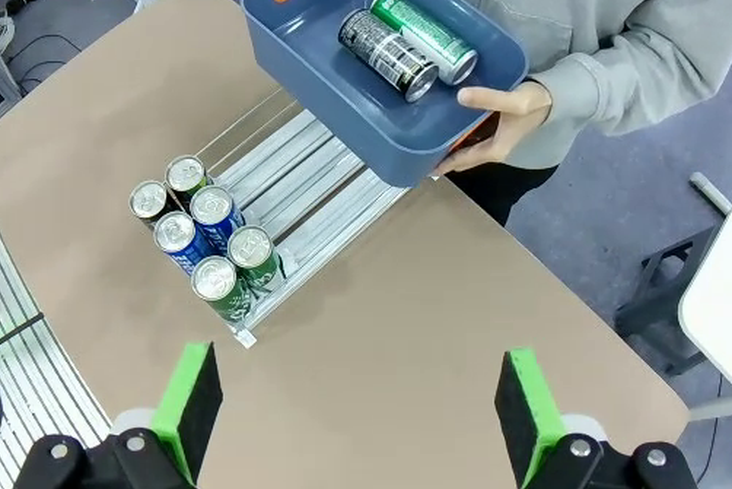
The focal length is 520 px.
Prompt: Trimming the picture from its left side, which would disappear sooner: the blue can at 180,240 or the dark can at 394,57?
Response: the blue can

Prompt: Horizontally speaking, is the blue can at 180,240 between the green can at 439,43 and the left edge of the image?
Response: yes

